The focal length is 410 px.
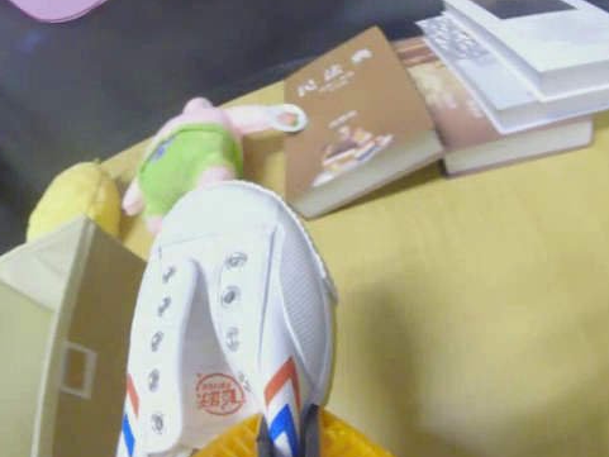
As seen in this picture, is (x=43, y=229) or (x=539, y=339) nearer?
(x=539, y=339)

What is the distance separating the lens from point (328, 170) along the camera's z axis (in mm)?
406

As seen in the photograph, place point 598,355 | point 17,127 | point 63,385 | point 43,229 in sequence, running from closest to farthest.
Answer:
point 63,385
point 598,355
point 43,229
point 17,127

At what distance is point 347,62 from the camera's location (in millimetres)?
513

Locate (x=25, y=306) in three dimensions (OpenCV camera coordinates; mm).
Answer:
(-322, 98, 396)

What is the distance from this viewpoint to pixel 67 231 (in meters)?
0.31

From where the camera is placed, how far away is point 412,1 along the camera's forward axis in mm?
639

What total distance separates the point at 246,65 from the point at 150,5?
0.24 meters

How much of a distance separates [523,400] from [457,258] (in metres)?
0.15

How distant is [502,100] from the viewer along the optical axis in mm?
350

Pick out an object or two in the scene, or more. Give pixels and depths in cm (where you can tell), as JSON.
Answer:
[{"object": "yellow table", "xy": [588, 319], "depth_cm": 27.3}, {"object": "white canvas shoe", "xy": [231, 319]}, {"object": "yellow plush", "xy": [77, 196], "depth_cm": 53.6}, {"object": "beige fabric storage box", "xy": [37, 381]}, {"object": "brown book", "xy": [360, 122], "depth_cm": 42.1}]

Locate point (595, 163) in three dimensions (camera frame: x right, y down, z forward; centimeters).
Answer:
(29.3, -8.1, 34.1)

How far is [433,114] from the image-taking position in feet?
1.38

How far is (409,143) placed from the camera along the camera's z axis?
368 millimetres

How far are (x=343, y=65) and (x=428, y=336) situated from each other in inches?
15.87

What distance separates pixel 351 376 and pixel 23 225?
992 mm

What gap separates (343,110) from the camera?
1.477ft

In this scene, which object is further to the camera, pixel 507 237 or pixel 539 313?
pixel 507 237
